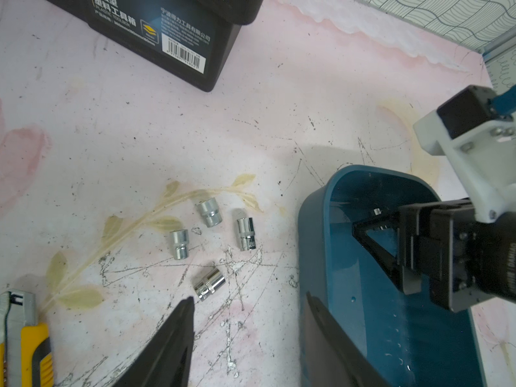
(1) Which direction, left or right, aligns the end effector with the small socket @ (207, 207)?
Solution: left
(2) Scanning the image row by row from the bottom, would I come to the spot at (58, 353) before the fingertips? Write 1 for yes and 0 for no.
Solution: 1
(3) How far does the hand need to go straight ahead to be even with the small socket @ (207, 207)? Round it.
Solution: 11 cm
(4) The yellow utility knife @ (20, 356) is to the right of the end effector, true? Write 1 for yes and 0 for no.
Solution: 0
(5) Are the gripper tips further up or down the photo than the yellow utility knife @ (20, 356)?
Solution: up
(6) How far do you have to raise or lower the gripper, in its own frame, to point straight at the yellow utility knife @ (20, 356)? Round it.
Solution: 6 cm down
